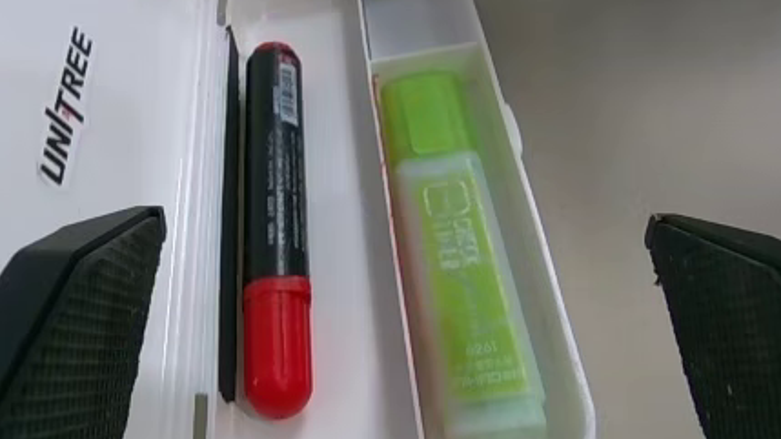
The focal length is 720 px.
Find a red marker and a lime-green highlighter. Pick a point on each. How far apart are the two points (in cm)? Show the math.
Red marker: pixel (277, 288), depth ≈ 17.7 cm
Lime-green highlighter: pixel (466, 325), depth ≈ 16.9 cm
Gap in the image plane ≈ 4.6 cm
Depth gap = 17.7 - 16.9 = 0.8 cm
Straight-line distance = sqrt(gap in the image plane^2 + depth gap^2) = sqrt(4.6^2 + 0.8^2) = 4.7 cm
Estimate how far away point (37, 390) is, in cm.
6.4
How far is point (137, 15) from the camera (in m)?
0.21
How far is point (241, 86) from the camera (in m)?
0.24
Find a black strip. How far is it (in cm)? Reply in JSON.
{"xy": [228, 255], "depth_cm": 19.2}
